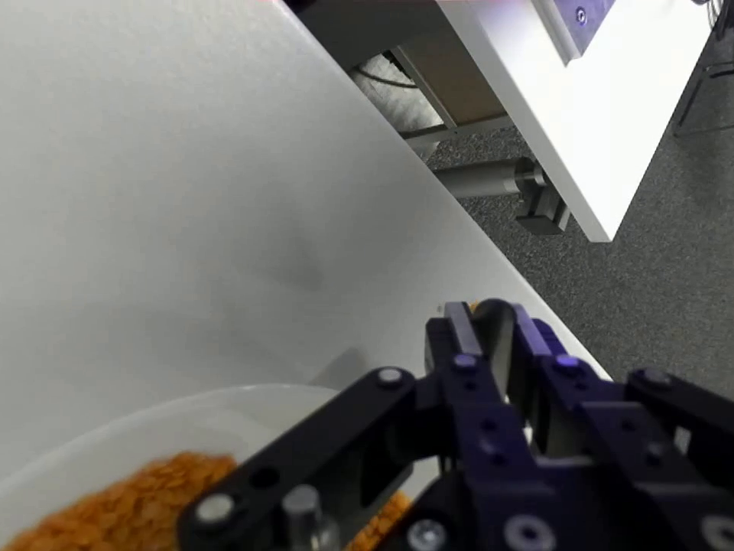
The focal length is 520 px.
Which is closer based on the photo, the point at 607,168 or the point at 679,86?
the point at 607,168

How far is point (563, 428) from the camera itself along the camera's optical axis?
4.31 inches

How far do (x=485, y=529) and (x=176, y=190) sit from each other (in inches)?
4.34

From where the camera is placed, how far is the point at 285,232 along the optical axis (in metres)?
0.157

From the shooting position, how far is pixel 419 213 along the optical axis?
0.187 meters

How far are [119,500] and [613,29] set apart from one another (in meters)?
0.584

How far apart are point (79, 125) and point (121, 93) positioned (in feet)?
0.042

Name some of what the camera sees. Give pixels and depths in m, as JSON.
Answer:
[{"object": "tabletop", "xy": [129, 192], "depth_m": 0.132}, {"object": "plate", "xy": [238, 421], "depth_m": 0.151}]

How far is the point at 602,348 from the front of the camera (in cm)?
195.3

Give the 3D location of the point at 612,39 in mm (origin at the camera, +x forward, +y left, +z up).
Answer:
(522, -249, 239)

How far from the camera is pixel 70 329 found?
12.6cm

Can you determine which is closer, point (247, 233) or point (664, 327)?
point (247, 233)

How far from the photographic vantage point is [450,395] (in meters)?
0.109

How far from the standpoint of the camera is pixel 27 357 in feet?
0.397

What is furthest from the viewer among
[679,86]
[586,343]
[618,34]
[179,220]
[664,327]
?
[664,327]

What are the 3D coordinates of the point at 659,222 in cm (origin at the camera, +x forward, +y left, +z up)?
(216.9, -123.3, 22.4)

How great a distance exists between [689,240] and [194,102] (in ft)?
8.786

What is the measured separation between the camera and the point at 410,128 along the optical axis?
36.39 inches
